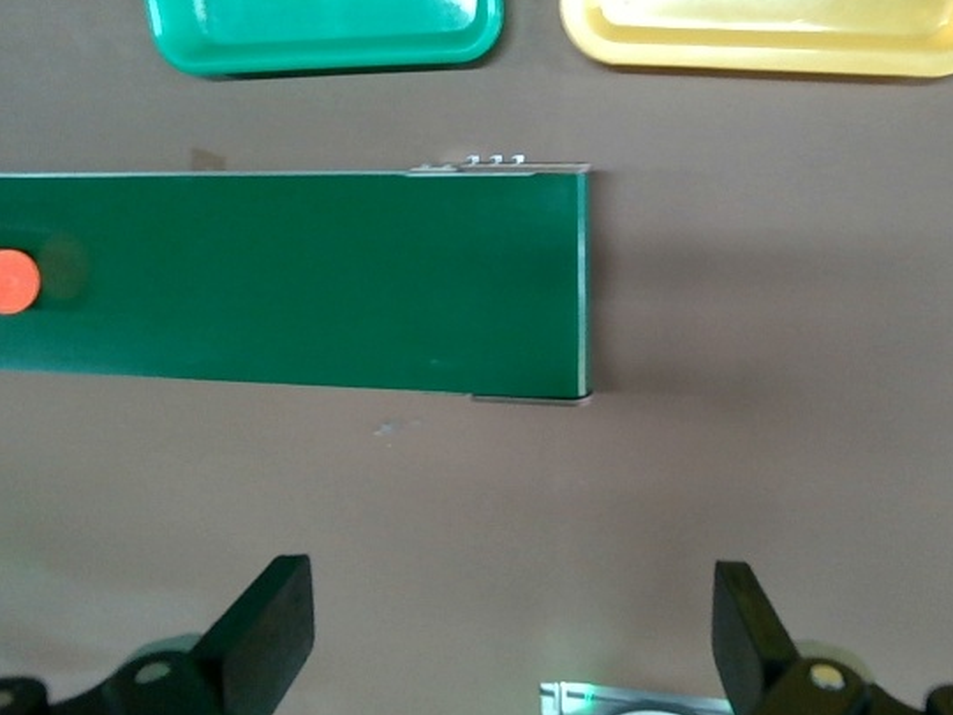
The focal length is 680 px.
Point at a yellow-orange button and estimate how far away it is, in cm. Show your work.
Position in the image: (18, 273)
Edges: (18, 250), (18, 312)
Size in the image = 312 − 250 = 62 px
Actual size ≈ 4.7 cm
Distance = focal length × actual size ÷ size in the image = 680 × 4.7 ÷ 62 = 51.5 cm
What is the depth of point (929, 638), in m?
0.56
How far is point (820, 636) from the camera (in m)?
0.58
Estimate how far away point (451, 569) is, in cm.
61.5
